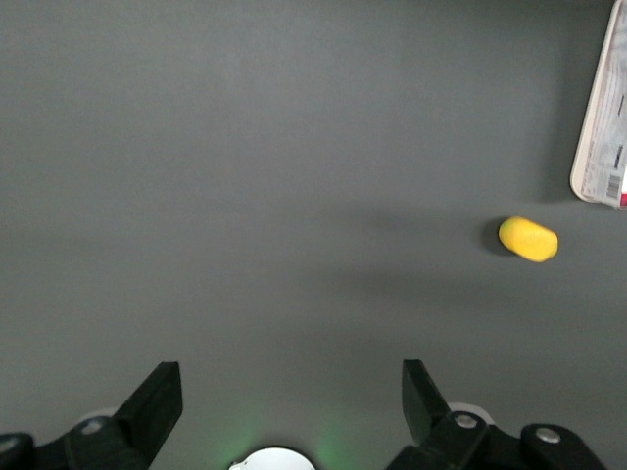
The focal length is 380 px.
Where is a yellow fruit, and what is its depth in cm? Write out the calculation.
Location: (527, 239)
Opposite edges: (520, 255), (536, 223)
Span in the image = sqrt((536 - 520)^2 + (255 - 223)^2) = 36 px
Actual span: about 4.8 cm
Depth = focal length * actual span / span in the image = 380 * 4.8 / 36 = 50.7 cm
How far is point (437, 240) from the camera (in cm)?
56.5
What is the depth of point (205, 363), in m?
0.649
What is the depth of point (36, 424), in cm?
71.4
